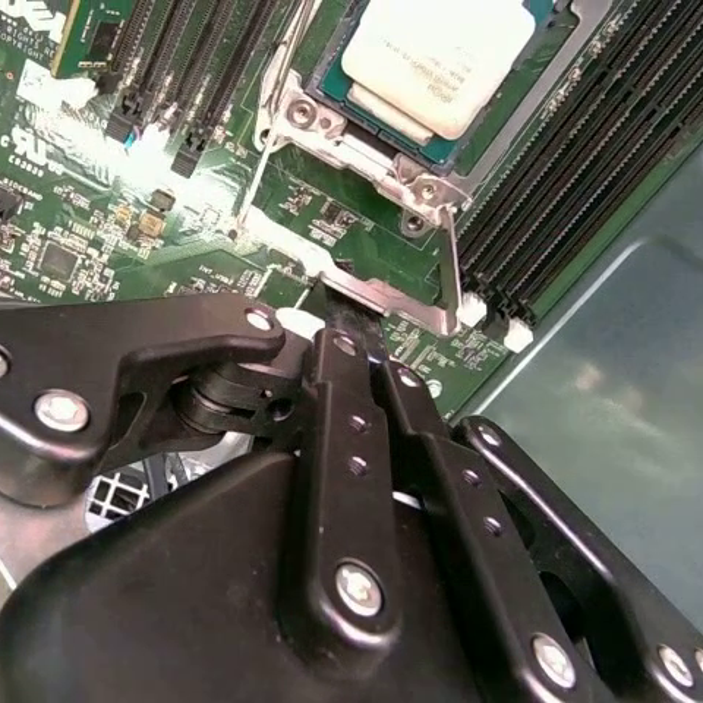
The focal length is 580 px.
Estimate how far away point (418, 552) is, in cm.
8.4
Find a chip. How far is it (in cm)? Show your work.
Position in the image: (59, 262)
Opposite edges: (43, 254), (74, 270)
Span in pixels = sqrt((74 - 43)^2 + (270 - 254)^2) = 35 px
Actual span ≈ 1.2 cm
Distance = focal length * actual span / span in pixels = 580 * 1.2 / 35 = 19.9 cm
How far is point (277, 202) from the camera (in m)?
0.192
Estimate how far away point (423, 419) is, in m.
0.114
